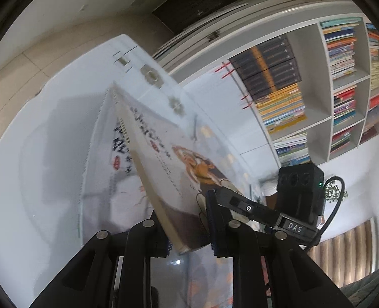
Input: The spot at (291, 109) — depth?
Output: ~57.1 cm.
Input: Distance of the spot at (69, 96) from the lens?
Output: ~17.2 cm.
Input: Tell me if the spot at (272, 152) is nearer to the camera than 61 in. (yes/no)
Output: Yes.
